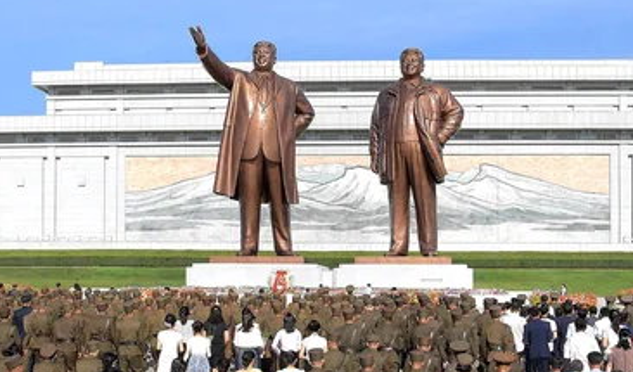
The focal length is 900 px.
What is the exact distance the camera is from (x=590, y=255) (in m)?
43.2

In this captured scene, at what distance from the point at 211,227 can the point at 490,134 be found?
16.2 metres

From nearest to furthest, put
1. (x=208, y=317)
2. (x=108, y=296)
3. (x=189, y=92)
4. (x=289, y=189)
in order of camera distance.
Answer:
(x=208, y=317) → (x=108, y=296) → (x=289, y=189) → (x=189, y=92)

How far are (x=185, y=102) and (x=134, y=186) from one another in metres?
8.45

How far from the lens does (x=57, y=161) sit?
53.1m

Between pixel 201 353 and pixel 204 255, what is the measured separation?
3390 cm

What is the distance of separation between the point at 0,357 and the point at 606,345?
27.6 ft

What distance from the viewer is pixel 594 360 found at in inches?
324

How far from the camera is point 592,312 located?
19.7 m

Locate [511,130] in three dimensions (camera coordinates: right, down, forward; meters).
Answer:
(10.71, -3.04, 49.46)

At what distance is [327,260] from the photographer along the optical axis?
41.5m

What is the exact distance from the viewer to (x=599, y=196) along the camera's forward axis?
4941 centimetres

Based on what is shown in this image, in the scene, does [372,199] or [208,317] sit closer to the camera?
[208,317]

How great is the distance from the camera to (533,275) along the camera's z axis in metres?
39.0

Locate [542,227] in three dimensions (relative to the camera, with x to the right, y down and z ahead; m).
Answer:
(12.27, 2.26, 48.63)

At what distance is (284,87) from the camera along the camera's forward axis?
22010 millimetres

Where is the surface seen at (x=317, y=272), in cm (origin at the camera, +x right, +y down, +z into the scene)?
(3, 224, 2333)

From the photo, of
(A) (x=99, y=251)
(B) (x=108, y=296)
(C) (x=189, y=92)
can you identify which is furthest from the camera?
(C) (x=189, y=92)

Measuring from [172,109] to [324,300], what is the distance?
44.7 metres

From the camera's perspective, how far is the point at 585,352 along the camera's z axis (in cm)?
1033

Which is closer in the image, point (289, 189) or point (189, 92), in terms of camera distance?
point (289, 189)

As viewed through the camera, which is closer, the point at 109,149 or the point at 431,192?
the point at 431,192

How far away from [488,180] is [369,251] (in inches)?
319
